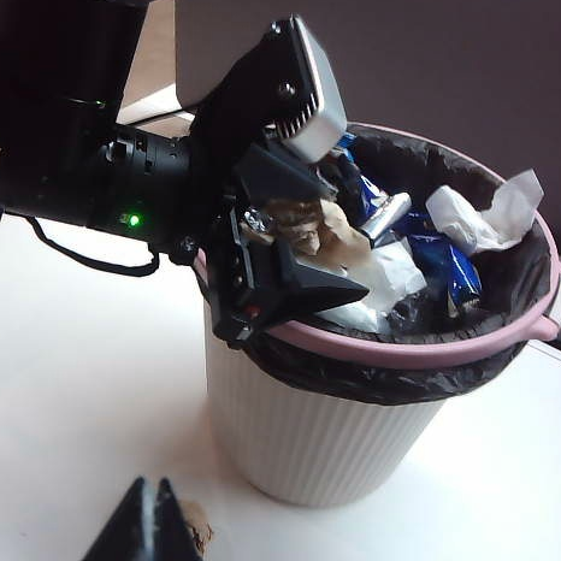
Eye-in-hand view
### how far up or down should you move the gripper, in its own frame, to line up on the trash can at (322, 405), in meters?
In the gripper's frame, the vertical correction needed to align with the trash can at (322, 405) is 0.179 meters down.

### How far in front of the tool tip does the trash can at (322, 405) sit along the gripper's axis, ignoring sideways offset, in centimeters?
Along the gripper's pointing direction, the trash can at (322, 405) lies ahead of the fingertips by 19.7 centimeters.

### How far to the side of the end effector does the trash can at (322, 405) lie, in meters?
With respect to the gripper tips, the lateral displacement of the trash can at (322, 405) is 0.084 meters right.

